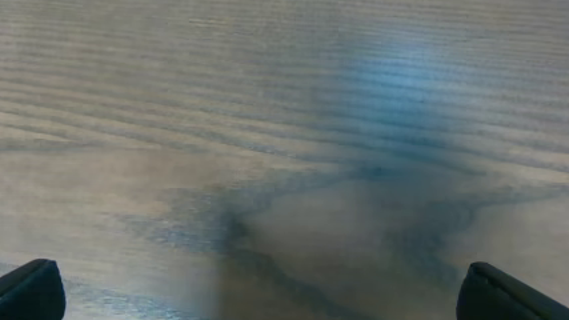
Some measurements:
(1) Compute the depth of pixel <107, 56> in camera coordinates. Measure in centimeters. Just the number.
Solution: 23.0
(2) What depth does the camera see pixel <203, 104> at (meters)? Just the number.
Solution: 0.219
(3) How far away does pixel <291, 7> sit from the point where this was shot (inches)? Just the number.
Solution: 9.5
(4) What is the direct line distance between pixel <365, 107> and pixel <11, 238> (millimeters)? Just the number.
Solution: 180
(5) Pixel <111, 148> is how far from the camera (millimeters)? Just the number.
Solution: 211
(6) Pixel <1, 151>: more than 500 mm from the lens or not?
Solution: nope
